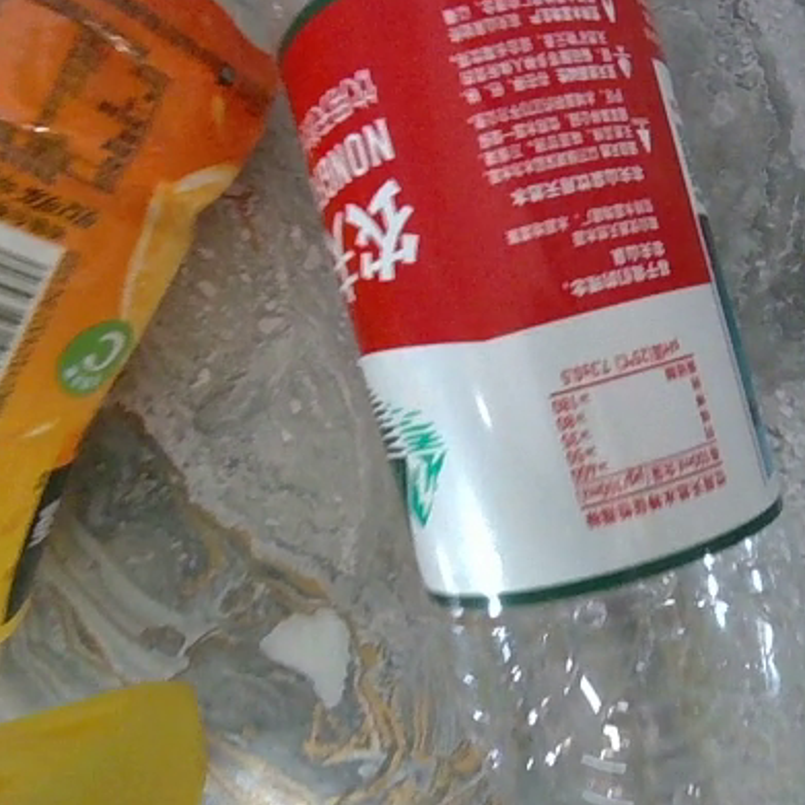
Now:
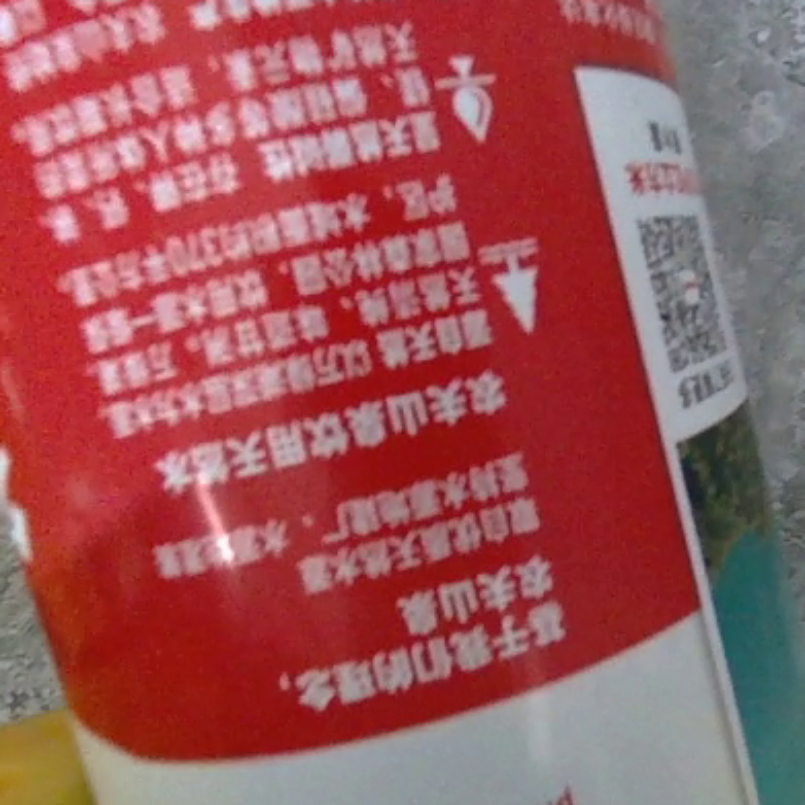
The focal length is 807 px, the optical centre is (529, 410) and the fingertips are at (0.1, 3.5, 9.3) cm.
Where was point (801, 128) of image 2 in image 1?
[744, 114]
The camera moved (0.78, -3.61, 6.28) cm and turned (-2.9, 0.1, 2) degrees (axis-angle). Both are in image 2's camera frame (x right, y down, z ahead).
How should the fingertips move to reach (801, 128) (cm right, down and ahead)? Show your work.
Same point in image 1: (744, 114)
Lens distortion: small
With the camera's turn undone = (744, 114) rotated by (2.9, -0.1, -2) degrees = (735, 59)
Parallax in y = 59 - 128 = -69 px
Pixels from centre = 59 - 410 = -351 px
Depth = (focal length * move down - pixels from centre * move ahead) / parallax = (807 * (-3.61) - (-351) * 6.28) / (-69) = (-2913.27 - (-2204.28)) / (-69) = -708.99 / (-69) = 10.3 cm
Right of the camera = (x - centre x) * depth / focal length = (801 - 529) * 10.3 / 807 = 3.5 cm
Down from the camera = (y - centre y) * depth / focal length = (128 - 410) * 10.3 / 807 = -3.6 cm
From the fingertips = (right, down, depth) - fingertips = (3.5, -3.6, 10.3) - (0.1, 3.5, 9.3) = (3.4, -7.1, 1.0) cm
Between the fingers? no
